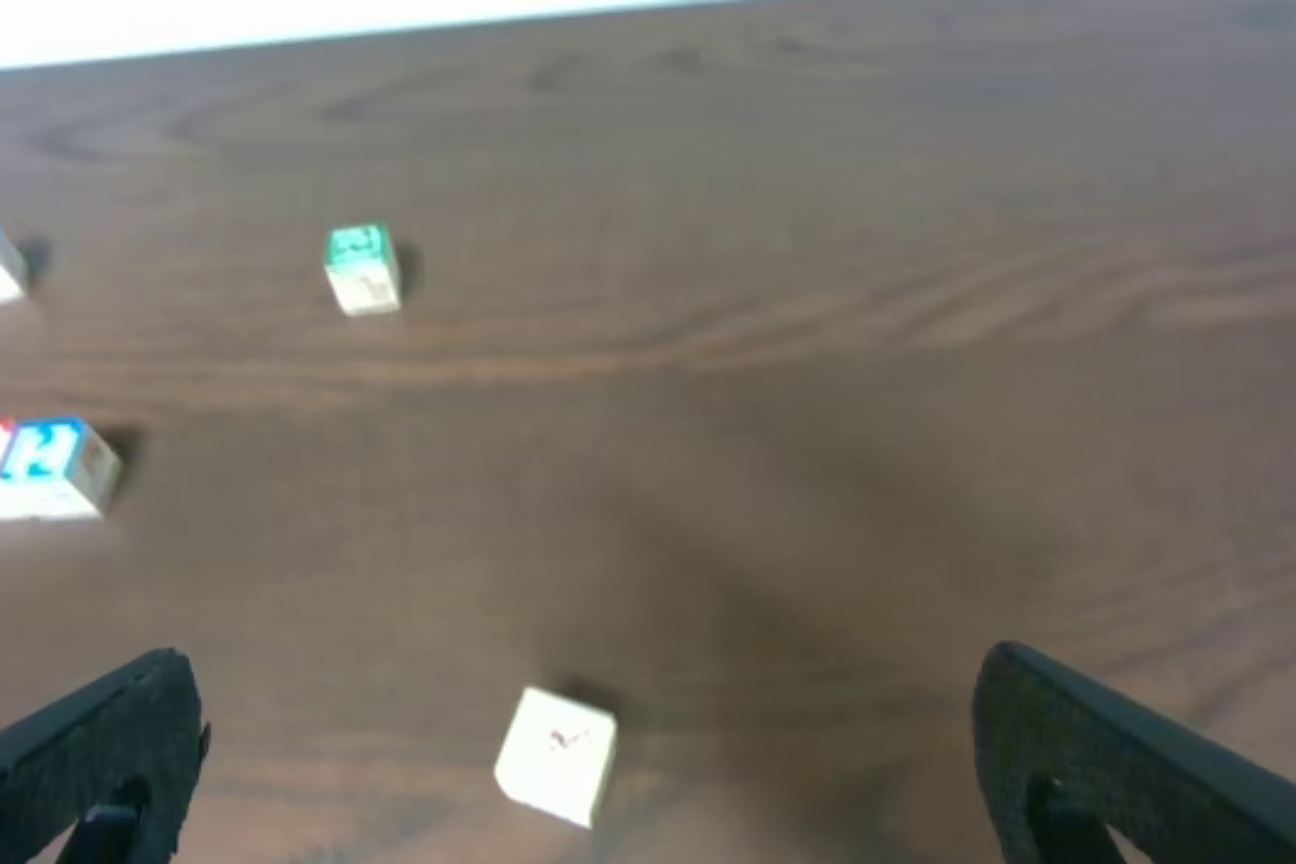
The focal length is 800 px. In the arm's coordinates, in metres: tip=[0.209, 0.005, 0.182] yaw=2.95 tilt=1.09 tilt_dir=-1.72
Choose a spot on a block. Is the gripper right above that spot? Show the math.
Block: pixel (558, 754)
Where the gripper would land: below the picture
Gap right in the picture ≈ -0.018 m
Gap up in the picture ≈ 0.039 m
Picture right, in the arm's axes = (cos(yaw), sin(yaw)) = (cos(2.95), sin(2.95)) = (-0.982, 0.190)
Picture up, in the arm's axes = (-sin(yaw), cos(yaw)) = (-0.190, -0.982)
Move = gap right × picture right + gap up × picture up = -0.018 × (-0.982, 0.190) + 0.039 × (-0.190, -0.982) = (0.010, -0.042) m
Target = tip + move = (0.209, 0.005) + (0.010, -0.042) = (0.219, -0.037) m
Distance to move = √(0.010² + (-0.042)²) = 0.043 m
Lined up (within 0.02 m)? 0.043 ≥ 0.02, so no
